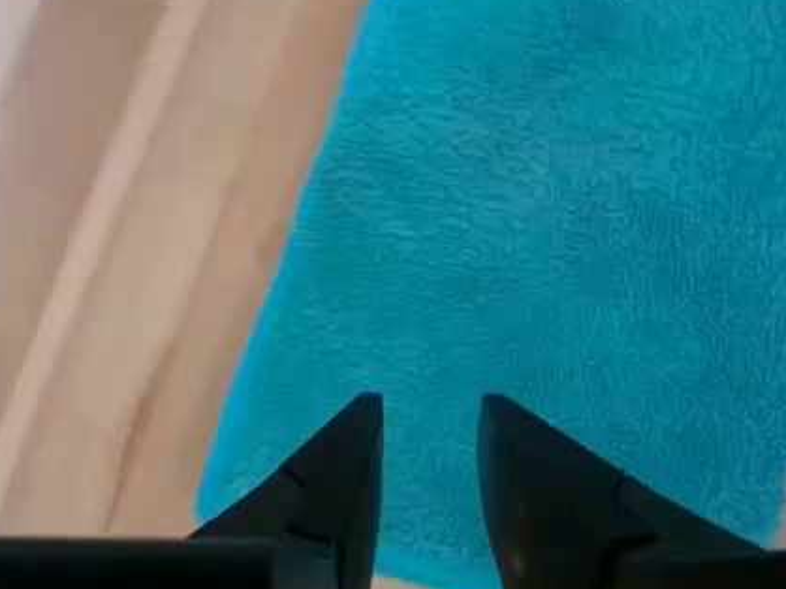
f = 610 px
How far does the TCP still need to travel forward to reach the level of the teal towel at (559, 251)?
7.0 cm.

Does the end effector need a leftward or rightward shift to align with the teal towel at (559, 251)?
Right.

